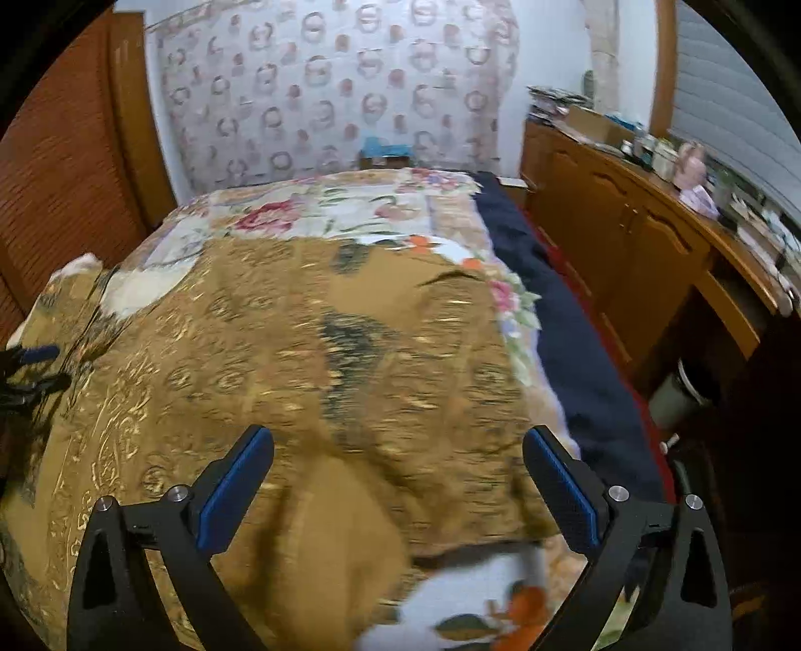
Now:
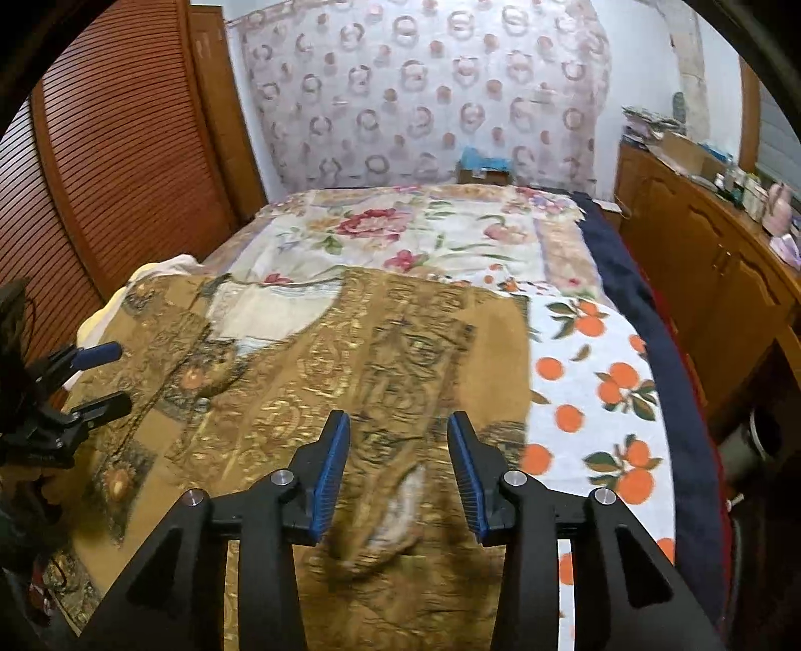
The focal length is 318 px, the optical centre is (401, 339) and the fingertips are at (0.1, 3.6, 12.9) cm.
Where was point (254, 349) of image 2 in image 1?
[127, 316]
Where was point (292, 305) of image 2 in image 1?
[162, 279]
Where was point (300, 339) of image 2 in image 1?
[161, 303]
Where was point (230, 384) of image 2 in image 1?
[107, 347]
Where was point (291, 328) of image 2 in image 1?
[157, 295]
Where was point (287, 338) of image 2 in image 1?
[152, 303]
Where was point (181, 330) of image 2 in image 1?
[80, 317]
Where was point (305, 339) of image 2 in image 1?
[165, 302]
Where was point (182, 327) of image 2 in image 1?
[81, 315]
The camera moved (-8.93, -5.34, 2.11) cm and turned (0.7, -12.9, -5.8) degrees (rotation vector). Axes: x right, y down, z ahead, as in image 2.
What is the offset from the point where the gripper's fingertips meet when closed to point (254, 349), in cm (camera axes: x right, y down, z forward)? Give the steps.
In image 1: (127, 316)
Lens distortion: too large to triangulate
Depth by eye: about 23.9 cm
Right of the camera: about -12.0 cm
Down from the camera: about 0.8 cm
From the fingertips = (right, down, depth) - fingertips = (-12.0, 0.8, 23.9) - (0.1, 3.6, 12.9) = (-12.1, -2.8, 11.0) cm
If I closed now, would that point be between the fingertips? no
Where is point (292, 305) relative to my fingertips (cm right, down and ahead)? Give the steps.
In image 1: (162, 279)
Lens distortion: too large to triangulate
Depth by eye: about 27.0 cm
Right of the camera: about -9.7 cm
Down from the camera: about -3.0 cm
From the fingertips = (right, down, depth) - fingertips = (-9.7, -3.0, 27.0) - (0.1, 3.6, 12.9) = (-9.8, -6.6, 14.1) cm
If I closed now, would that point be between the fingertips? no
